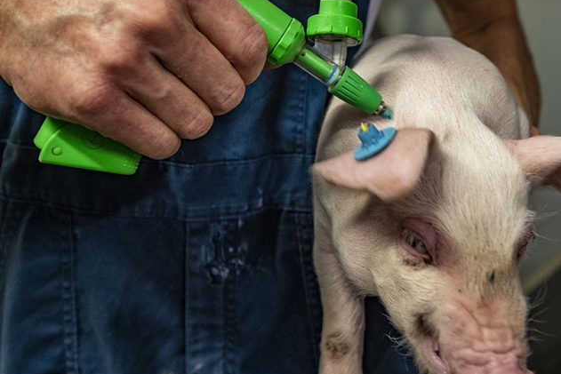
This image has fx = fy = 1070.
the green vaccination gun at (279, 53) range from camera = 51.4 centimeters
